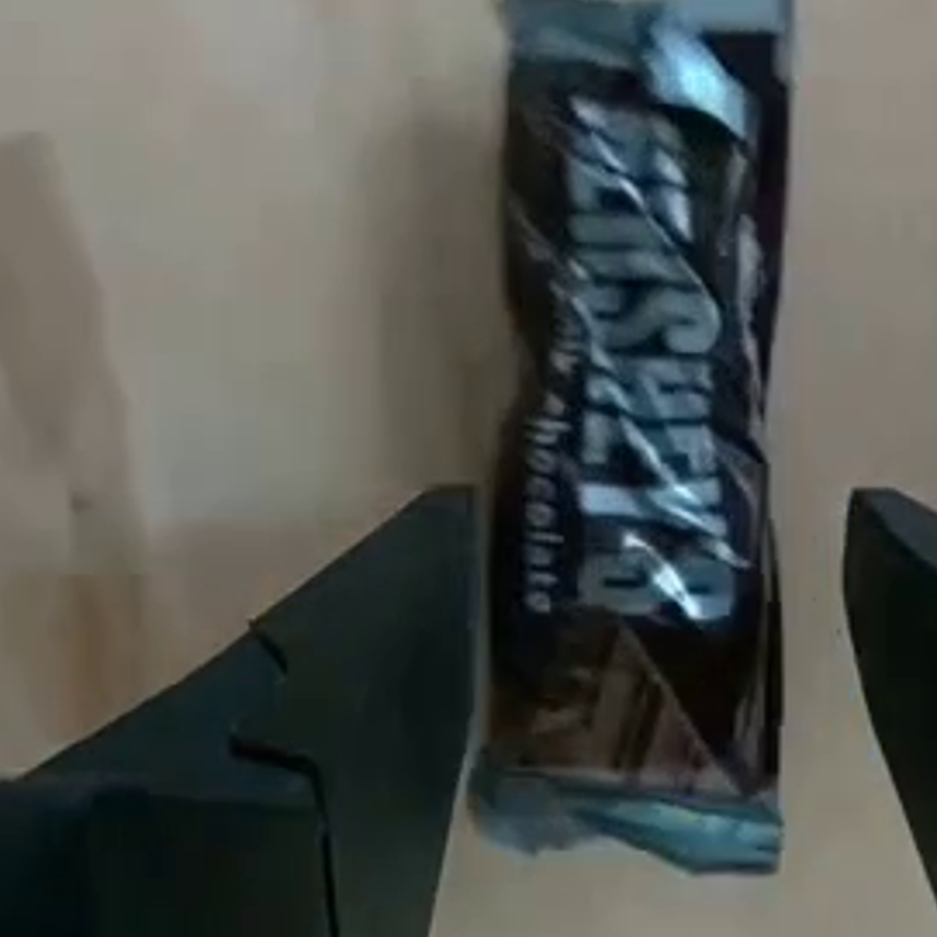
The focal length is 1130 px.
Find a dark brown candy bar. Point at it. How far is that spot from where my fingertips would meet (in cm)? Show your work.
Where the fingertips would meet: at (694, 554), depth ≈ 10.9 cm
Dark brown candy bar: at (644, 264), depth ≈ 10.4 cm
Ahead = object depth - fingertip depth = 10.4 - 10.9 = -0.5 cm
Right of the fingertips ≈ -0.5 cm
Down from the fingertips ≈ -2.8 cm
Distance = √(ahead² + right² + down²) = √((-0.5)² + (-0.5)² + (-2.8)²) = 2.9 cm
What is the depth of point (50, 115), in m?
0.11
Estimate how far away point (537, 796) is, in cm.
10.2
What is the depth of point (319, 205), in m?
0.12
